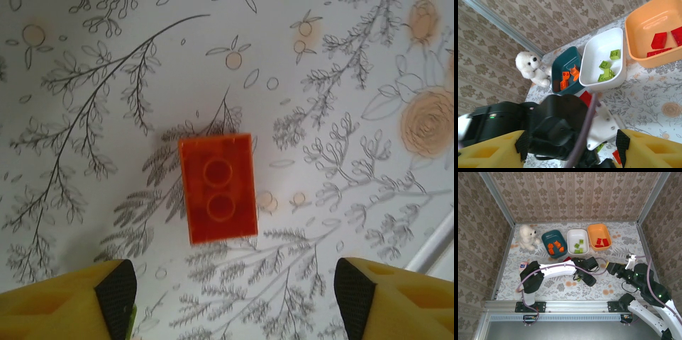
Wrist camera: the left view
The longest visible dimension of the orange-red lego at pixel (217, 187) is 4.7 centimeters.
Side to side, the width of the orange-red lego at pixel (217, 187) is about 3.1 centimeters.
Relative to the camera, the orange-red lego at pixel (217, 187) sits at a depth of 12.3 centimeters.
